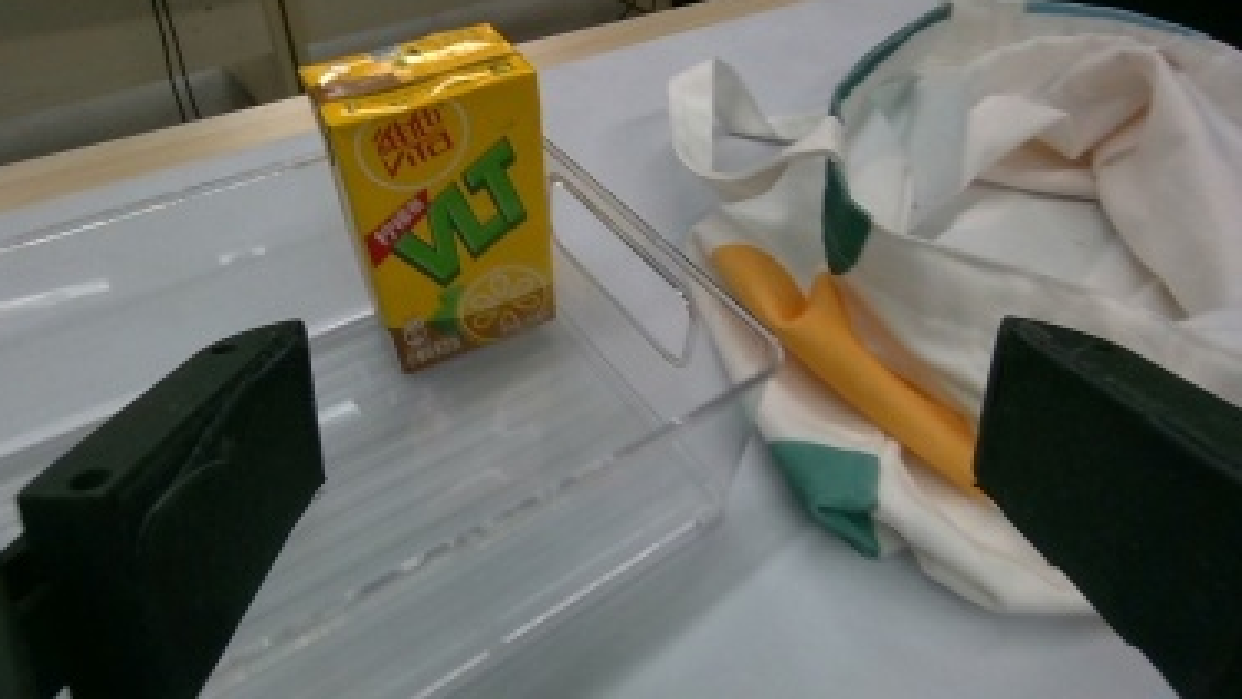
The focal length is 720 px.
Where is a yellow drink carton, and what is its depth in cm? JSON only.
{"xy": [442, 203], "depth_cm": 23.0}
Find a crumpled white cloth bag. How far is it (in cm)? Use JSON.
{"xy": [1028, 187], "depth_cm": 38.0}
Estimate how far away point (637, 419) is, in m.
0.26
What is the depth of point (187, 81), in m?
1.32
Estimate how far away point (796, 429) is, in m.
0.25
